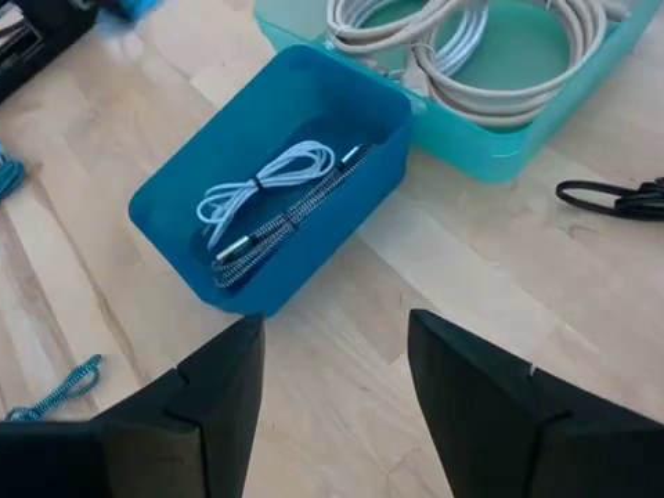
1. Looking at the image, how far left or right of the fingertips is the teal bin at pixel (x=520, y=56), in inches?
Right by 6.8in
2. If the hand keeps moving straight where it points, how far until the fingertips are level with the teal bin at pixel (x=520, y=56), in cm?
28.9cm
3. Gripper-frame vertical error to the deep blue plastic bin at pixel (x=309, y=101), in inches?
Up by 1.6in
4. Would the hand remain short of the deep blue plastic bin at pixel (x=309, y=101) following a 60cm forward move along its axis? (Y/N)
N
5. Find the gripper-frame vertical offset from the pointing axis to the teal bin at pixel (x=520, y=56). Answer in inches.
Up by 3.0in
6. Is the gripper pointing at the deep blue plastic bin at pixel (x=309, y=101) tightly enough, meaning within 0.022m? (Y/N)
N
